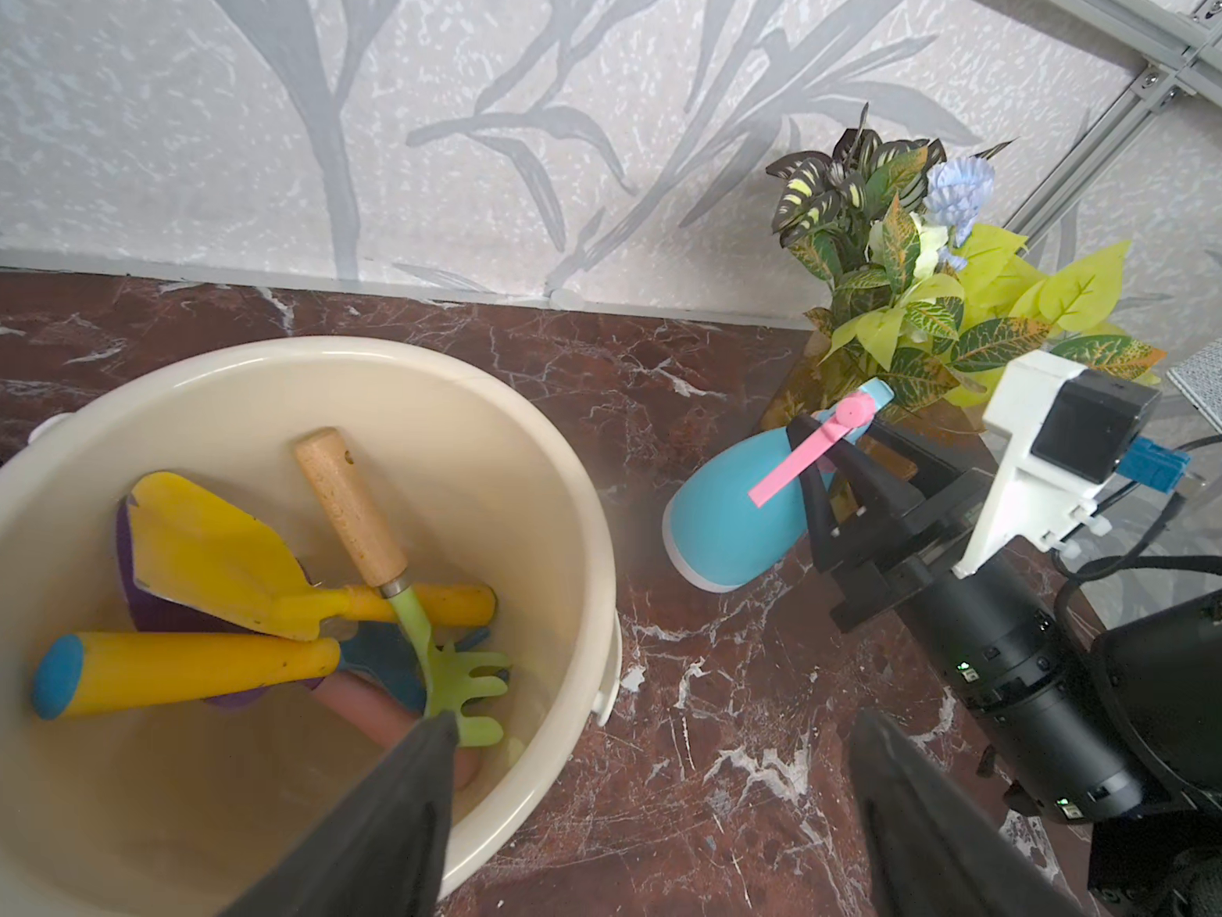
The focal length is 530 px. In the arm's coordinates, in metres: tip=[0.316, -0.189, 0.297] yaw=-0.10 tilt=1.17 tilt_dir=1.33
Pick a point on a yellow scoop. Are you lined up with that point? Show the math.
Yellow scoop: at (212, 560)
Where the gripper would land if it went straight down: (542, 814)
Offset right in the picture ≈ -0.144 m
Offset up in the picture ≈ 0.085 m
Picture right, in the arm's axes = (cos(yaw), sin(yaw)) = (cos(-0.10), sin(-0.10)) = (0.995, -0.100)
Picture up, in the arm's axes = (-sin(yaw), cos(yaw)) = (0.100, 0.995)
Move = offset right × picture right + offset up × picture up = -0.144 × (0.995, -0.100) + 0.085 × (0.100, 0.995) = (-0.135, 0.099) m
New position = tip + move = (0.316, -0.189) + (-0.135, 0.099) = (0.181, -0.090) m
Length of the move = √((-0.135)² + 0.099²) = 0.167 m
Lined up (within 0.02 m)? 0.167 ≥ 0.02, so no
